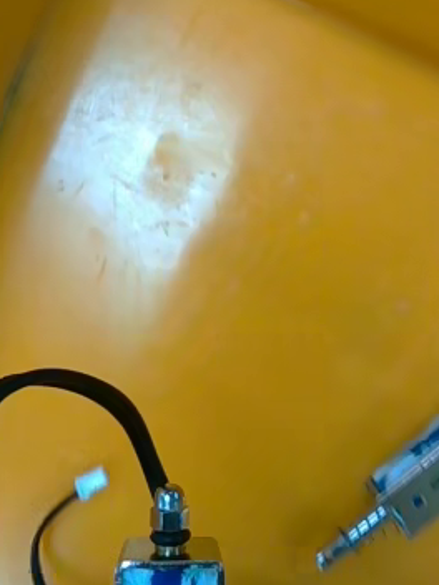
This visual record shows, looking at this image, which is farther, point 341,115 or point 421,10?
point 341,115

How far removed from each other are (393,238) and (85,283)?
83mm

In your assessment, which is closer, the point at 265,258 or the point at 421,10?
the point at 421,10

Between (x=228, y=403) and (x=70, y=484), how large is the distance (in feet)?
0.164

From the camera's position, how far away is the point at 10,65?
0.557 feet

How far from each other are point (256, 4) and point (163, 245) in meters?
0.068

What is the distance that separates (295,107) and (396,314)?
6.2 centimetres

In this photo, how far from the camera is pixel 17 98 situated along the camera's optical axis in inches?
6.92

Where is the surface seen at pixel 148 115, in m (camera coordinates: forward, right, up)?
(0.176, -0.019, 0.047)

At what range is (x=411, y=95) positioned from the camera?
17.6 cm

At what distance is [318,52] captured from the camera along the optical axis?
176 mm

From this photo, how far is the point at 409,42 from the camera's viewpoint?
0.170 m

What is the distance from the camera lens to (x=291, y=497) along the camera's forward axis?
7.10 inches

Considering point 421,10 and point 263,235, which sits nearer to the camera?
point 421,10

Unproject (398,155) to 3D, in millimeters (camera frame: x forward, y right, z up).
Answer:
(177, 47, 36)

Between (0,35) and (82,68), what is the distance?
2.4 cm

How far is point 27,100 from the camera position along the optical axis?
6.92 inches

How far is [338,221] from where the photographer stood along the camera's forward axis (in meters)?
0.178

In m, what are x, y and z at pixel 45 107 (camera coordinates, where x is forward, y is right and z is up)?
(0.176, -0.047, 0.050)

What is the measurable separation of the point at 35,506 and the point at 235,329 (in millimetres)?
75

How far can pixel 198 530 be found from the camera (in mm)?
181
